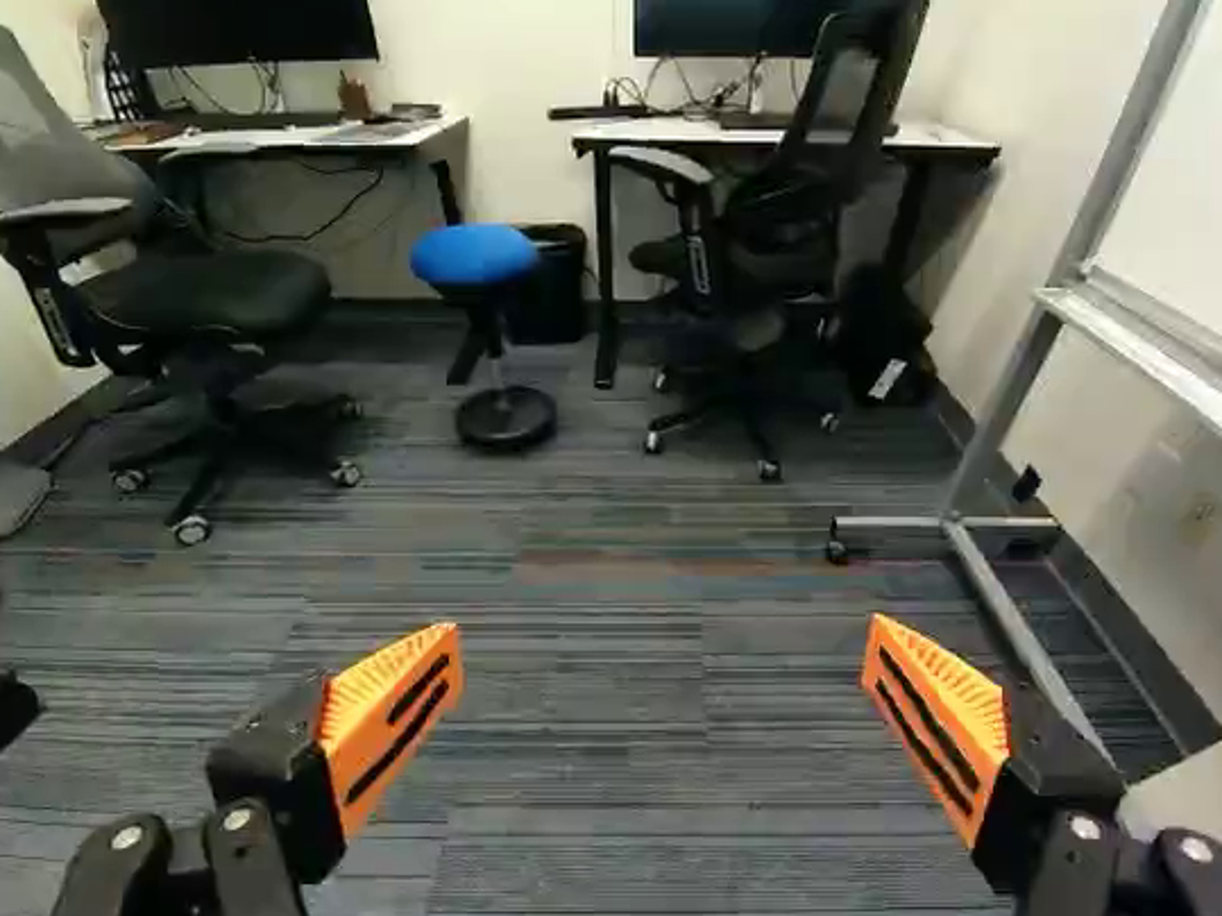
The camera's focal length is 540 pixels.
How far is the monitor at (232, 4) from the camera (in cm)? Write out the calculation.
Actual size ~ 82.7 cm
Opposite edges: (98, 4), (366, 4)
Size in the image = 366 - 98 = 268 px
Depth = focal length * actual size / size in the image = 540 * 82.7 / 268 = 166.6 cm
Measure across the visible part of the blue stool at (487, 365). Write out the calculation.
Actual size ~ 61.1 cm
Opposite edges: (471, 226), (497, 449)
Size in the image = sqrt((497 - 471)**2 + (449 - 226)**2) = 225 px
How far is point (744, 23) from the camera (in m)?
1.591
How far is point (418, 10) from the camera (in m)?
1.766
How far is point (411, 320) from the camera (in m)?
2.476
